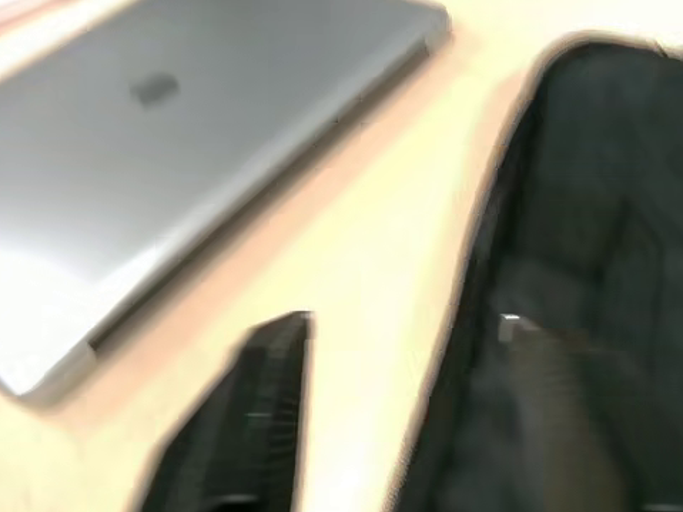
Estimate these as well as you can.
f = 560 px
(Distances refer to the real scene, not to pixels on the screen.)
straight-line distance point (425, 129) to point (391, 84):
4 cm
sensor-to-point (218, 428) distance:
7 cm
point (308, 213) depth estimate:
26 cm
